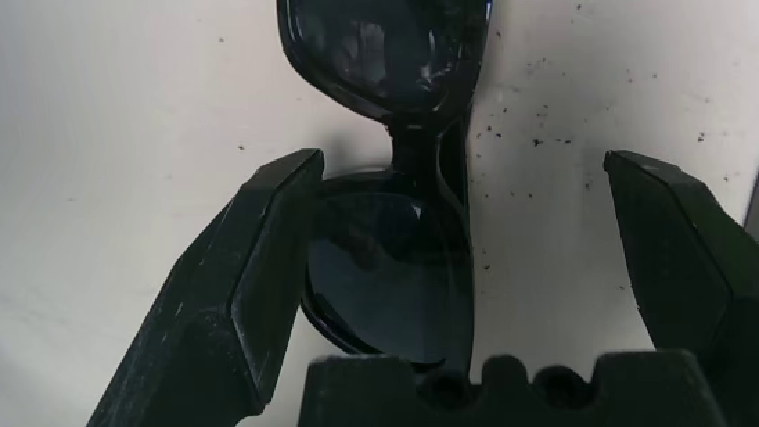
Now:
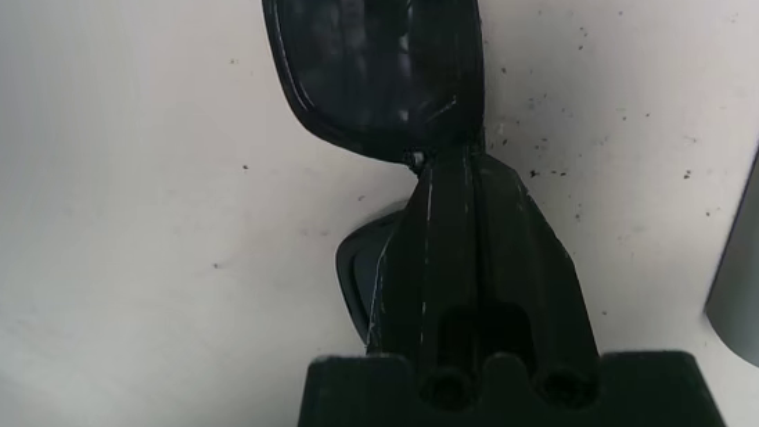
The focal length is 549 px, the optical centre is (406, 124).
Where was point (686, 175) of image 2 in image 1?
[700, 138]
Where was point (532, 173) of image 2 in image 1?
[535, 142]
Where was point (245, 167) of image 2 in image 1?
[242, 147]
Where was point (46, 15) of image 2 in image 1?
[38, 3]
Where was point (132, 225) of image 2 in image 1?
[135, 211]
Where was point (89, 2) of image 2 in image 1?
out of view
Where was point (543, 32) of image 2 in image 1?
out of view
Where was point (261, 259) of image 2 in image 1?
hidden
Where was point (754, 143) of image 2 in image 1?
out of view
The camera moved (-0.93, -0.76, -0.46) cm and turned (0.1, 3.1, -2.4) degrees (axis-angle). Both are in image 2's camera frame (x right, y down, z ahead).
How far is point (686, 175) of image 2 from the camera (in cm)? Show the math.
In image 1: (700, 138)
Lens distortion: small
With the camera's turn undone = (700, 138) rotated by (-0.1, -3.1, 2.4) degrees = (662, 150)
Parallax in y = 150 - 175 = -25 px
Pixels from centre = 150 - 124 = 26 px
Depth = (focal length · move down - pixels from centre · move ahead) / parallax = (549 · (-0.76) - 26 · (-0.46)) / (-25) = (-417.24 - (-11.96)) / (-25) = -405.28 / (-25) = 16.2 cm
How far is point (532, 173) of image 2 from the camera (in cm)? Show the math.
In image 1: (535, 142)
Lens distortion: small
With the camera's turn undone = (535, 142) rotated by (-0.1, -3.1, 2.4) degrees = (503, 147)
Parallax in x = 503 - 532 = -29 px
Pixels from centre = 503 - 406 = 97 px
Depth = (focal length · move right - pixels from centre · move ahead) / parallax = (549 · (-0.93) - 97 · (-0.46)) / (-29) = (-510.57 - (-44.62)) / (-29) = -465.95 / (-29) = 16.1 cm
